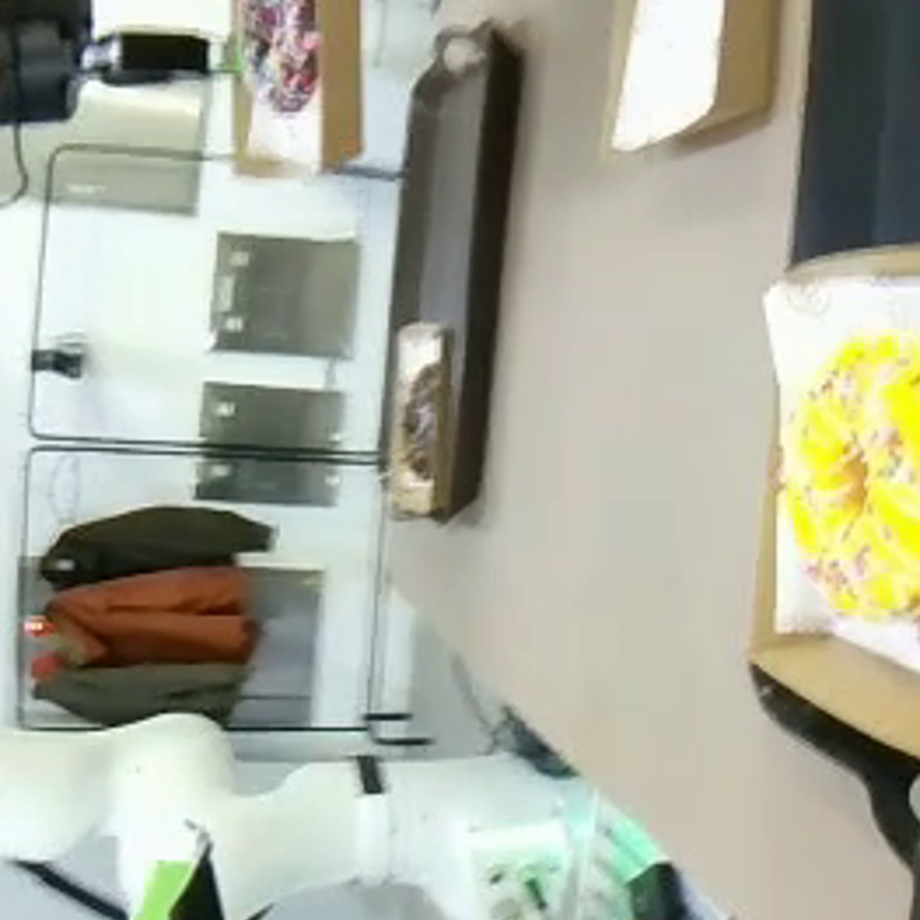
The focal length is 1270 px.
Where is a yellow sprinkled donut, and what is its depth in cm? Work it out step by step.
Pixel: (890, 435)
Edges: (866, 617), (898, 332)
Apparent span = sqrt((898 - 866)^2 + (617 - 332)^2) = 287 px
Actual span: about 9.0 cm
Depth = focal length * actual span / apparent span = 1270 * 9.0 / 287 = 39.8 cm
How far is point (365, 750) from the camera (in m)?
4.479
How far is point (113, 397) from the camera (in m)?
4.105
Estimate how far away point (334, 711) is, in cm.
444.8
